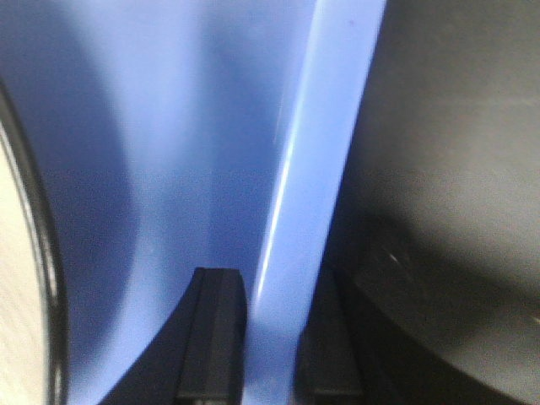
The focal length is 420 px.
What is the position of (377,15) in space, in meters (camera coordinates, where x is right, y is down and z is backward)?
(0.022, -0.035, -0.085)

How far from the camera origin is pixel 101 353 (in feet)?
0.428

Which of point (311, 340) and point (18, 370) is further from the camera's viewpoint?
point (18, 370)

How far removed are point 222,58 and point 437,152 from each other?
0.062 meters

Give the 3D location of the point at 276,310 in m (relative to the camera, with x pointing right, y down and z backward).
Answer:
(0.002, 0.027, -0.092)

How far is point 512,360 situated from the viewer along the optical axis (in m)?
0.107

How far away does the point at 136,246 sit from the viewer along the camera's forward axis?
0.410ft

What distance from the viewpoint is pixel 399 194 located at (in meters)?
0.115

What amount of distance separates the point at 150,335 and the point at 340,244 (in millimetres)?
65

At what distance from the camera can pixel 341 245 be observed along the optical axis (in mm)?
116

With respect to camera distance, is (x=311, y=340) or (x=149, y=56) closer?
(x=311, y=340)

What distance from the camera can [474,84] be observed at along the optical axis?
0.107 metres

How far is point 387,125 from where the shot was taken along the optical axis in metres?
0.120

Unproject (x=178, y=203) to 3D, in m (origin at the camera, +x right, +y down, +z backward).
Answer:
(-0.026, 0.004, -0.122)

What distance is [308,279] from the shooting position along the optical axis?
0.092 meters

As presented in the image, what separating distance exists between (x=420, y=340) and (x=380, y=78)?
2.86 inches

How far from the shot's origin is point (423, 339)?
11.4cm

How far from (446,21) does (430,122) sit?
1.05 inches

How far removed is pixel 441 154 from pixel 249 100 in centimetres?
5.3

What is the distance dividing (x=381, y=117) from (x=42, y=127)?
95mm
